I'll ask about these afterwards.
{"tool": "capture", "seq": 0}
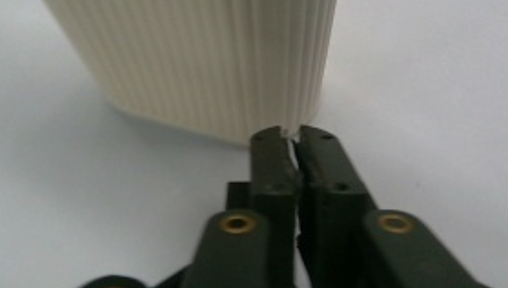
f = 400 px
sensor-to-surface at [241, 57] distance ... 11.8 cm
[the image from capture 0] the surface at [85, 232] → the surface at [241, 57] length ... 8.8 cm
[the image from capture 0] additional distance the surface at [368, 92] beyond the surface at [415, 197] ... 2.3 cm
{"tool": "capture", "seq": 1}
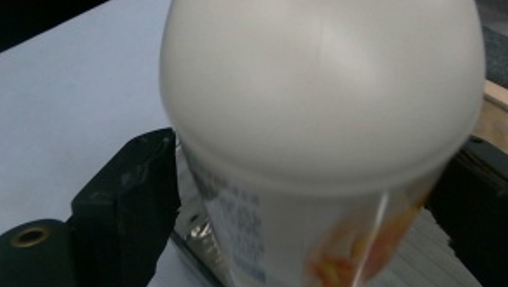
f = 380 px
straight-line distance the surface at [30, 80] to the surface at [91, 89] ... 5.7 cm
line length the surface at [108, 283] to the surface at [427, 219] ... 20.0 cm
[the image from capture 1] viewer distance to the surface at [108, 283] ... 7.2 cm
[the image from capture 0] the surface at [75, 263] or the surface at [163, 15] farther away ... The surface at [75, 263]
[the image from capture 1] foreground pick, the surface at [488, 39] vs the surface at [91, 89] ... The surface at [91, 89]
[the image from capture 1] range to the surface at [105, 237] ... 7.0 cm
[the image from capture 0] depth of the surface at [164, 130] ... 16.6 cm
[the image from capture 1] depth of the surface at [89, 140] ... 27.8 cm
